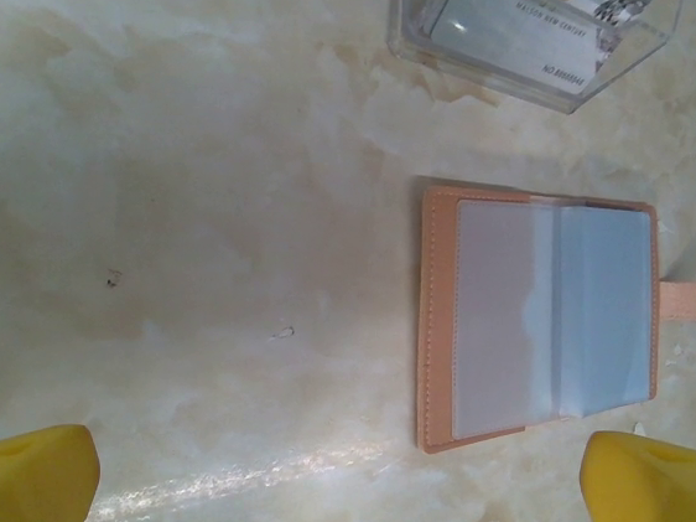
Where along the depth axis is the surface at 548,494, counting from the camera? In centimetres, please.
22.9 centimetres
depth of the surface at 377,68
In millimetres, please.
185 millimetres
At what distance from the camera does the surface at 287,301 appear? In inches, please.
6.5 inches
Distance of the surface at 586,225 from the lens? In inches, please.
8.9 inches
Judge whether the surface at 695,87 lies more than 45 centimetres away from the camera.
no
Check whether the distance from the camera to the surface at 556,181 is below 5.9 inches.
no
